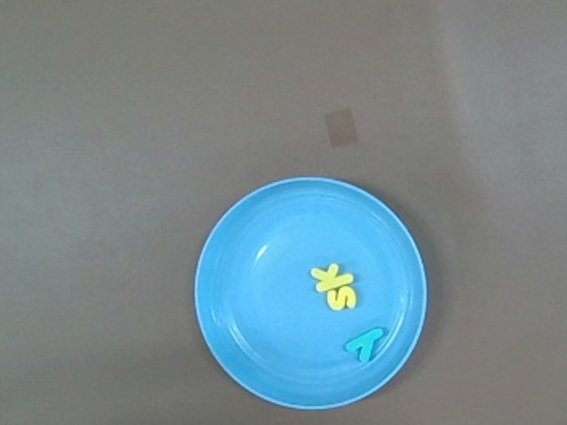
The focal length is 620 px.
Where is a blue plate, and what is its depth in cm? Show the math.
Position in the image: (261, 344)
Edge pixels: (195, 293), (427, 293)
Size in the image = 427 - 195 = 232 px
True size ≈ 19.8 cm
Distance = focal length * true size / size in the image = 620 * 19.8 / 232 = 52.9 cm
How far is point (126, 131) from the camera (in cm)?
55.3
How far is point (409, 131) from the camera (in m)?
0.536
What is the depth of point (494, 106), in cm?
53.0
